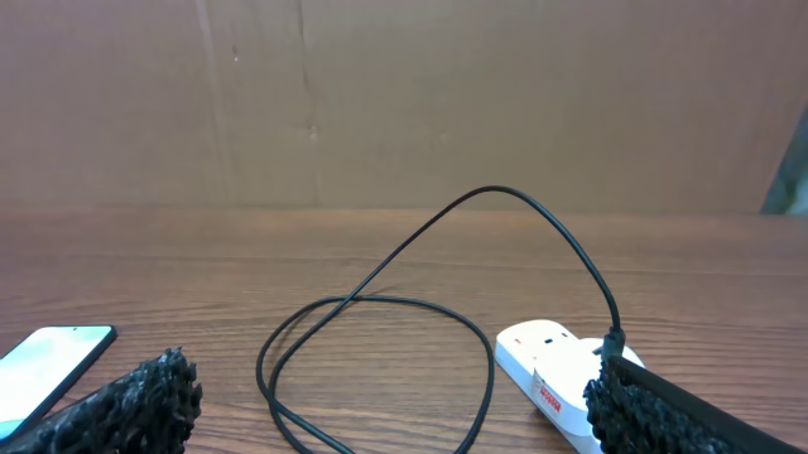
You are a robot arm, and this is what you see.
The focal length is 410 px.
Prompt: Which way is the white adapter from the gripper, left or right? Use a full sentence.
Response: To line up with the white adapter, the gripper must shift right.

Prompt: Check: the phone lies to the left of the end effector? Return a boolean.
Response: True

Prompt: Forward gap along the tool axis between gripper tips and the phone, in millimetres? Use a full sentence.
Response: Ignoring sideways offset, the phone is ahead of the fingertips along the gripper's pointing direction by 190 mm.

